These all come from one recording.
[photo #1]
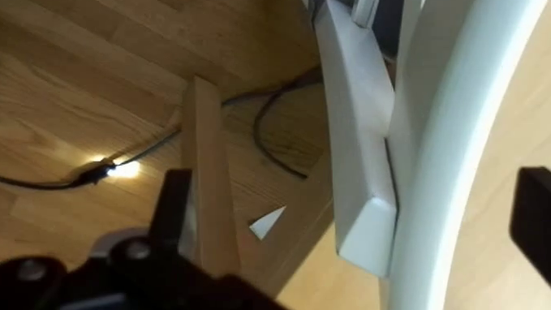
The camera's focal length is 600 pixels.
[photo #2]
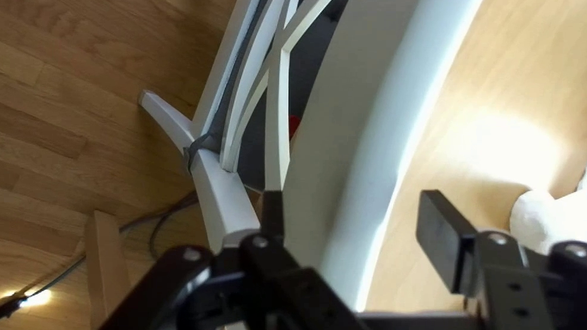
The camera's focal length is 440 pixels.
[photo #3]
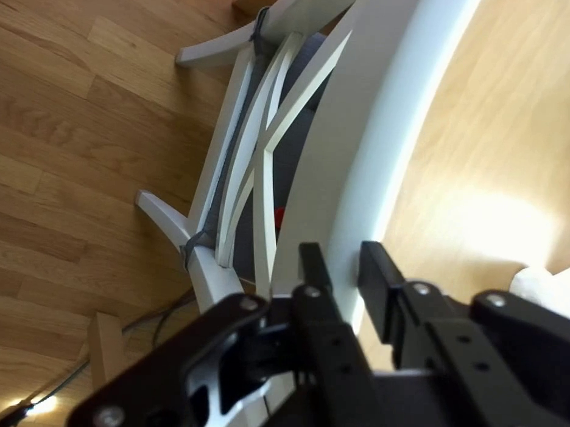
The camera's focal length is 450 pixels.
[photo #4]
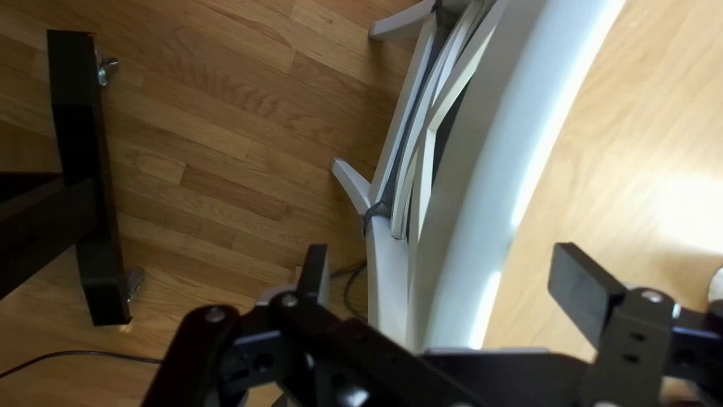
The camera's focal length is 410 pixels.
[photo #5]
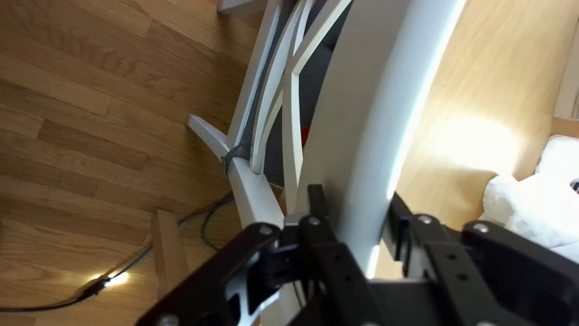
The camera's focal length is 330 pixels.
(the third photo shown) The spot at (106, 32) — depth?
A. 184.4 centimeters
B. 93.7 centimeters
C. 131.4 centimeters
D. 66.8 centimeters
B. 93.7 centimeters
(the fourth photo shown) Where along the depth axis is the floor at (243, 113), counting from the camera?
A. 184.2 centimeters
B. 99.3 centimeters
B. 99.3 centimeters
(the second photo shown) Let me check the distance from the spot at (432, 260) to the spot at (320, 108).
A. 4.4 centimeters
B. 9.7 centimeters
B. 9.7 centimeters
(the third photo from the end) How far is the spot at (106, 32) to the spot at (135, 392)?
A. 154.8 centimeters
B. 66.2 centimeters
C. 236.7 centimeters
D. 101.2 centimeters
D. 101.2 centimeters
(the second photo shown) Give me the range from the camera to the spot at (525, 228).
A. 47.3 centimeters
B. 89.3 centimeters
A. 47.3 centimeters
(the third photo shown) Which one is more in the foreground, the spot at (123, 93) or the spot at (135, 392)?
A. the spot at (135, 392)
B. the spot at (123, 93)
A. the spot at (135, 392)
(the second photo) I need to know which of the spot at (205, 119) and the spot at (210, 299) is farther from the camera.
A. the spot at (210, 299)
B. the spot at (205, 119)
B. the spot at (205, 119)
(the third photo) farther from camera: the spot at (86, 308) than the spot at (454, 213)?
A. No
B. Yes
B. Yes
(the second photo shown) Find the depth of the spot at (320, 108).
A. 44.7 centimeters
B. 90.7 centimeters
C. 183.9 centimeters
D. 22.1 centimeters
D. 22.1 centimeters
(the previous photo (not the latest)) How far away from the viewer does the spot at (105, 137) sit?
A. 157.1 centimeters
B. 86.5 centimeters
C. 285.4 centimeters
B. 86.5 centimeters
